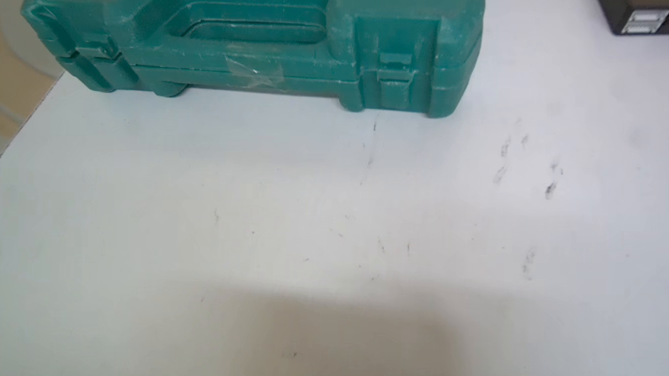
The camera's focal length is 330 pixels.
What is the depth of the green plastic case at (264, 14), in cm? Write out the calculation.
Actual size: about 22.9 cm
Opposite edges: (23, 14), (482, 14)
Size in pixels = 482 - 23 = 459 px
Distance = focal length * actual size / size in pixels = 330 * 22.9 / 459 = 16.5 cm
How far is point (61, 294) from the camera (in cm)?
15.5
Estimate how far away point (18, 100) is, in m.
0.229
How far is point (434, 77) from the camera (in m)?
0.161
